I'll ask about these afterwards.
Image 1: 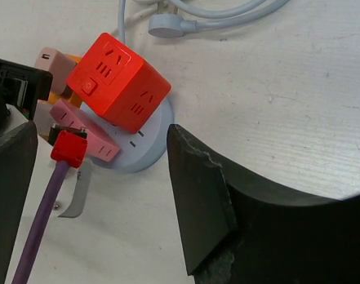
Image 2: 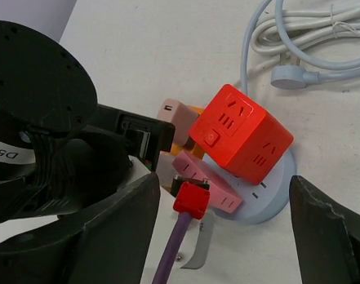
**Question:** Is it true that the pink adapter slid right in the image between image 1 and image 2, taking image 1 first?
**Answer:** Yes

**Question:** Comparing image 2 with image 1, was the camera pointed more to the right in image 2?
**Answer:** No

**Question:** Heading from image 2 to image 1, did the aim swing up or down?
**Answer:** Down

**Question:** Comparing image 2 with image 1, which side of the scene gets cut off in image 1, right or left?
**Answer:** Left

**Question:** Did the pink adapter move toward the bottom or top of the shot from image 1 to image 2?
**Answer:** Bottom

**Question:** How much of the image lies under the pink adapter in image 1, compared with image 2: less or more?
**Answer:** More

